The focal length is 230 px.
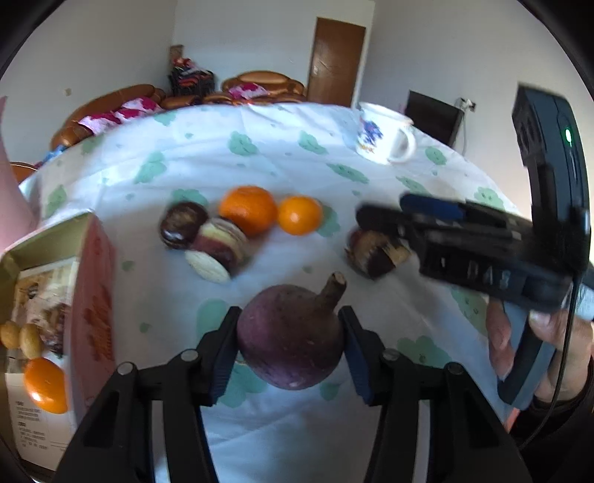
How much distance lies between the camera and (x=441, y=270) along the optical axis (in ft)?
0.27

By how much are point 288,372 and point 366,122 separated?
0.38 metres

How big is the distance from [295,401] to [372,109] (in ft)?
1.31

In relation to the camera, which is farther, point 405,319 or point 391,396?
point 405,319

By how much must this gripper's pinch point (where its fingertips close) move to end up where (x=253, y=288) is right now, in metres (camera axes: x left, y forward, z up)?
(0.026, 0.026, 0.011)

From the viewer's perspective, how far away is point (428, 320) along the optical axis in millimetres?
149

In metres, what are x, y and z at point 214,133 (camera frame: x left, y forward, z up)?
(0.121, 0.312, 0.192)

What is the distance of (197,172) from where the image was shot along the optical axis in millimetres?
260

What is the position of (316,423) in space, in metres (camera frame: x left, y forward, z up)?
(-0.014, 0.098, -0.092)

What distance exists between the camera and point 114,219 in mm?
189

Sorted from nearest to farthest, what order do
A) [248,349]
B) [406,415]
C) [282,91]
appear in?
[406,415]
[248,349]
[282,91]

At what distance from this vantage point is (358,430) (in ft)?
0.31

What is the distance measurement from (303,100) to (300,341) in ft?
11.94

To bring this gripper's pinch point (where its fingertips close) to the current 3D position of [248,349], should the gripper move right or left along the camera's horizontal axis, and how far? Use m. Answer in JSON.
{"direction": "left", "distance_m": 0.018}

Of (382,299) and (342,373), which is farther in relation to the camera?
(382,299)

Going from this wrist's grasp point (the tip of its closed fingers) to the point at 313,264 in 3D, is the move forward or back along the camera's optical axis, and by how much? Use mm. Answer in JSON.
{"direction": "forward", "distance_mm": 47}

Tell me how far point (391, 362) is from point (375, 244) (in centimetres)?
10.0

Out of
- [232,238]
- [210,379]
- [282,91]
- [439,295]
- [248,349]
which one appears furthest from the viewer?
[282,91]

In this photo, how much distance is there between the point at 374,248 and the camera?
15.5cm

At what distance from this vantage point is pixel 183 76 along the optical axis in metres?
2.57

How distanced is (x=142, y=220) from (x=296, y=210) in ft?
0.51

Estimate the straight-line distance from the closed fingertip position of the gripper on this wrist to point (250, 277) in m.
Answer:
0.05

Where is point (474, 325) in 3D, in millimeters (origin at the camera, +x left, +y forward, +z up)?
(-166, 147, -64)

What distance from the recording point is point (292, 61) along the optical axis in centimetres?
286.4

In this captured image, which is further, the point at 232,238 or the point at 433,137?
the point at 433,137

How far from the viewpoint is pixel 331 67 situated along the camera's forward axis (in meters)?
2.96
